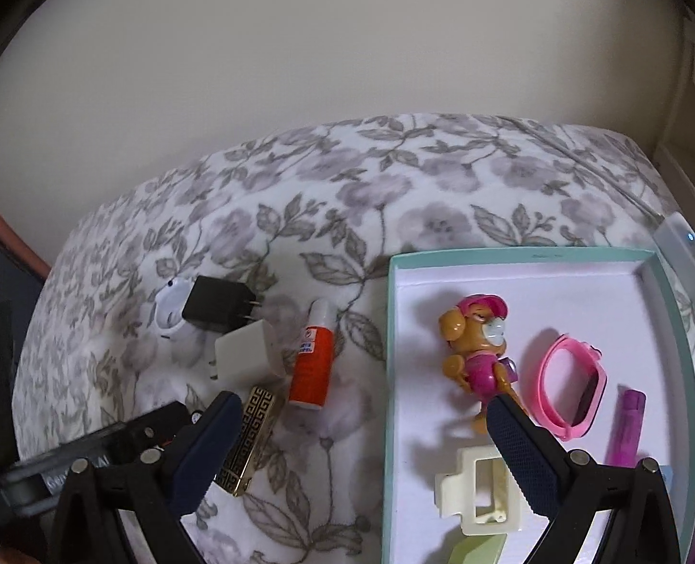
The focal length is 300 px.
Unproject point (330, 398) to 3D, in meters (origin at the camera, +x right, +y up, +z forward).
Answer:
(-0.012, -0.076, 0.184)

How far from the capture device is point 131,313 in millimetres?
281

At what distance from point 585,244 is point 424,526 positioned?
0.823ft

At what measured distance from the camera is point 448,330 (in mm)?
152

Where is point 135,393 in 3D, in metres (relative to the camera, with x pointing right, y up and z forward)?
(-0.215, -0.105, 0.223)

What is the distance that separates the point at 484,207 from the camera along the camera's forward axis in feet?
0.772

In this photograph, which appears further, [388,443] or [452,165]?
[452,165]

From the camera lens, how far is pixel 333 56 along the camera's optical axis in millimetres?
304

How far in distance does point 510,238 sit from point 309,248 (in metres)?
0.170

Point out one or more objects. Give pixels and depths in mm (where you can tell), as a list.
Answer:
- gold patterned case (249, 441): 165 mm
- teal tray (520, 253): 177 mm
- black charger (217, 302): 217 mm
- purple marker (625, 427)
- cream clip (481, 489)
- white charger (243, 355): 187 mm

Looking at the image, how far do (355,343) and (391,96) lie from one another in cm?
33.1

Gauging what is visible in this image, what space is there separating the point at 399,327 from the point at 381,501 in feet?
0.379

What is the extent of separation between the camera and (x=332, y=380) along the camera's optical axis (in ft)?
0.623

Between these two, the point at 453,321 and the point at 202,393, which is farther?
the point at 202,393

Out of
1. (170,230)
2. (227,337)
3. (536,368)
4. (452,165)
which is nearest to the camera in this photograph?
(536,368)

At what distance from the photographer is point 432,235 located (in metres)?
0.231

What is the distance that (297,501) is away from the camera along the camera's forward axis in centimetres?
15.0

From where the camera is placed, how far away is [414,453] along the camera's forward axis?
5.91 inches
